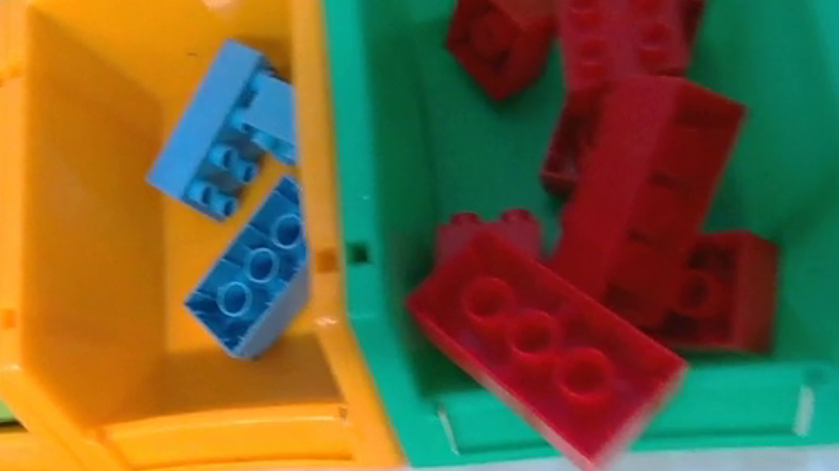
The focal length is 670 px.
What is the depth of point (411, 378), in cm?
17.9
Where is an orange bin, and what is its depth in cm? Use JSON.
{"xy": [80, 68], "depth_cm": 25.5}
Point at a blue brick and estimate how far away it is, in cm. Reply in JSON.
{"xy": [210, 156], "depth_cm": 25.3}
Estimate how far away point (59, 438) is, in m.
0.234
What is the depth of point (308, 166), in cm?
18.2
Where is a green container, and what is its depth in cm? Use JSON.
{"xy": [427, 151], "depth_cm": 24.0}
